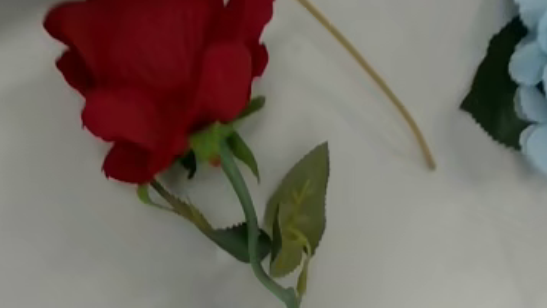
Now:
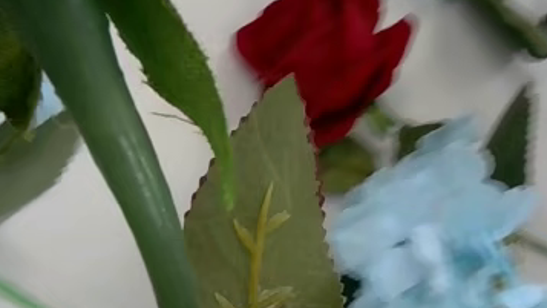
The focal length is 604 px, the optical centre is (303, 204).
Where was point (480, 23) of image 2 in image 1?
out of view
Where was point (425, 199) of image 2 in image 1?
out of view
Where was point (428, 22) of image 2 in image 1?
out of view
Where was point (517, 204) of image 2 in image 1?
out of view
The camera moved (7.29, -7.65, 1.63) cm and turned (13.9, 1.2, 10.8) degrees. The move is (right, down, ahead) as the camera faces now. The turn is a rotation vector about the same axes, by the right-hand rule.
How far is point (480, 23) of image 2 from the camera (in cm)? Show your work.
In image 1: out of view, so can't triangulate
Depth by eye ~ 45.1 cm
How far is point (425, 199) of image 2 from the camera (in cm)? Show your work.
In image 1: out of view, so can't triangulate
Depth by eye ~ 31.0 cm
